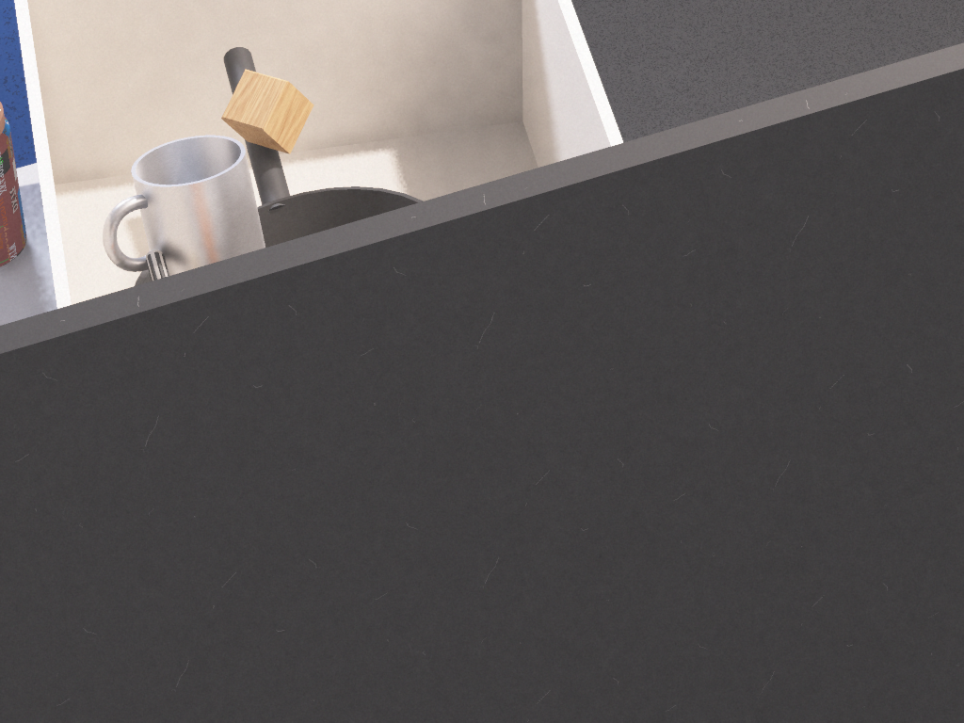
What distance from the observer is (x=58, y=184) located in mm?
2404

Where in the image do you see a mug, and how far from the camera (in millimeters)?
(190, 204), 2075 millimeters

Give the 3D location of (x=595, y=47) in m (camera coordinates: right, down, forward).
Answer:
(0.144, -0.398, 3.823)

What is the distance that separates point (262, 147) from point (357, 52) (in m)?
0.184

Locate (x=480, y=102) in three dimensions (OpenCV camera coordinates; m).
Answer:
(-0.001, -0.209, 2.432)

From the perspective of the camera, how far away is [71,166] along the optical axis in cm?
239.5

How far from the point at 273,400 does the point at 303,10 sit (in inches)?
31.71

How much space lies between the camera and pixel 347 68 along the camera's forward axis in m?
2.383

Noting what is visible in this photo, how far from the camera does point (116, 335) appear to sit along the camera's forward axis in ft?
4.962

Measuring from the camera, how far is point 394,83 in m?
2.402

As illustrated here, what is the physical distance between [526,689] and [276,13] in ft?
2.333

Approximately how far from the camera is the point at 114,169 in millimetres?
2406

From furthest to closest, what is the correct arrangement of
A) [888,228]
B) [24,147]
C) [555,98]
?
[24,147] > [555,98] > [888,228]

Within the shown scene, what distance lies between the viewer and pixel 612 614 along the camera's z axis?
5.973 feet

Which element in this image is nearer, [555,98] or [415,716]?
[415,716]

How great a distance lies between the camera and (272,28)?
234.3 cm

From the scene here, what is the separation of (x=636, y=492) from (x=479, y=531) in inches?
3.96
